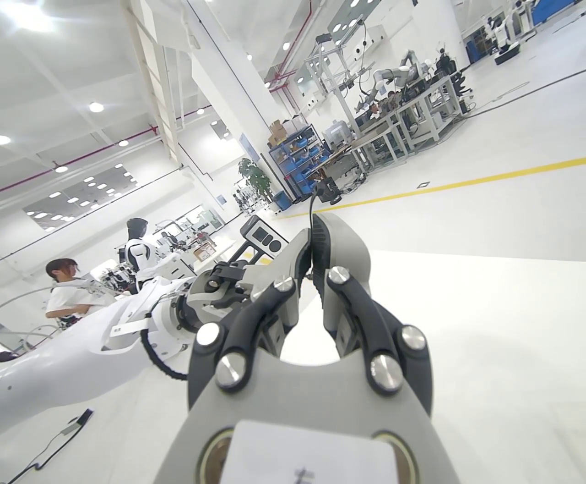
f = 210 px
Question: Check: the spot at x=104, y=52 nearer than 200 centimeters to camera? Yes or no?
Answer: No

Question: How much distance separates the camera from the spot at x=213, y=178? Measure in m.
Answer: 6.491

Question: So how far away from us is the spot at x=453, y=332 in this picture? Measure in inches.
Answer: 13.3

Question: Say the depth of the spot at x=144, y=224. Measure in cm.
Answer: 241.9

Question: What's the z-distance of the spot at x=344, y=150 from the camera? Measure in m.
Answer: 4.009

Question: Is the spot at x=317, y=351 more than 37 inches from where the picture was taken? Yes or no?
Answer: No

